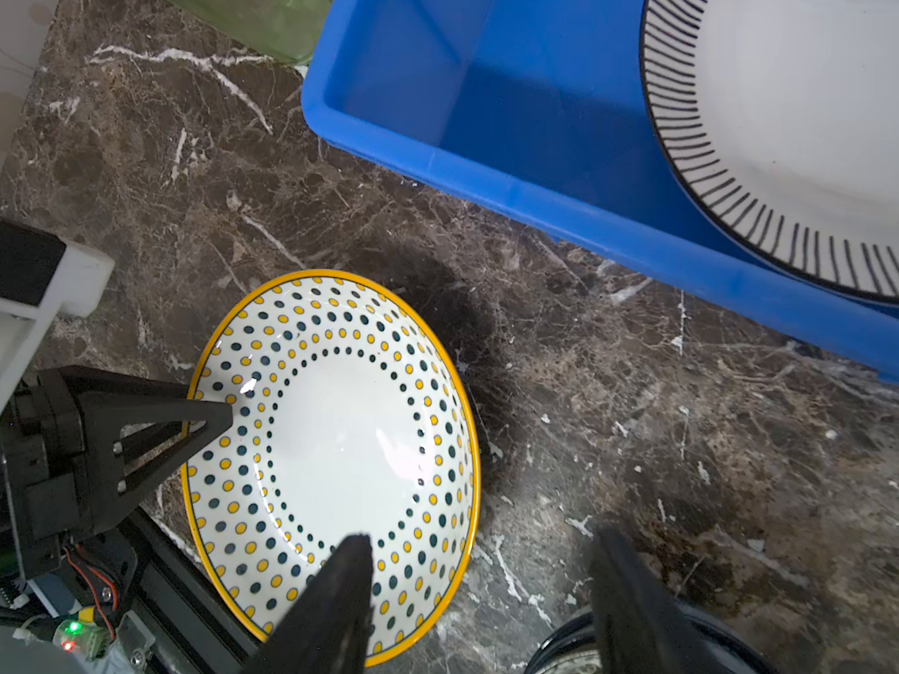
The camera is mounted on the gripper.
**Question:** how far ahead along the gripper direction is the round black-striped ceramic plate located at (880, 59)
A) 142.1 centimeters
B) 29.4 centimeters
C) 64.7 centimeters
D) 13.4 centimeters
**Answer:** D

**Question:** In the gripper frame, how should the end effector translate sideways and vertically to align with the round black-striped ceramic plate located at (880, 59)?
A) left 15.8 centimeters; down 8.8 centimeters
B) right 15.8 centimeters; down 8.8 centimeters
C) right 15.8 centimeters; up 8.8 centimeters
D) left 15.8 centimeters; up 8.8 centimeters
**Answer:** C

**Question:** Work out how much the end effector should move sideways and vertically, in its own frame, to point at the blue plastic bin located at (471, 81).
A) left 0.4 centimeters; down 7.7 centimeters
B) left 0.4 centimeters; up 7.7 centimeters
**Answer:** B

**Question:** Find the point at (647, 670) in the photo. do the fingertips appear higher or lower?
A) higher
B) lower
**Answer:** A

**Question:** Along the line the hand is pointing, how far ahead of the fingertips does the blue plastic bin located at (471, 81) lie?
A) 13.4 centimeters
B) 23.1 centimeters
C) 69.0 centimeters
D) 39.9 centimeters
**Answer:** B

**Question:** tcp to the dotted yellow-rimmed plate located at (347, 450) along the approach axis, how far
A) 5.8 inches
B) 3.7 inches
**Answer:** A

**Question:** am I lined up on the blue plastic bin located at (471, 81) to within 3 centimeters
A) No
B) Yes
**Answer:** A

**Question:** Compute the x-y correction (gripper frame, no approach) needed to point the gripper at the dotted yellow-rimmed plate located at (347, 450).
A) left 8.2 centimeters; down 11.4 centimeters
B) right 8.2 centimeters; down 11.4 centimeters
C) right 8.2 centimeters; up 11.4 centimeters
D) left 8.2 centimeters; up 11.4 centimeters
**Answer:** A

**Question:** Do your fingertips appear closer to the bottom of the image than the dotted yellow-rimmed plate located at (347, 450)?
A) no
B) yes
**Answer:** B

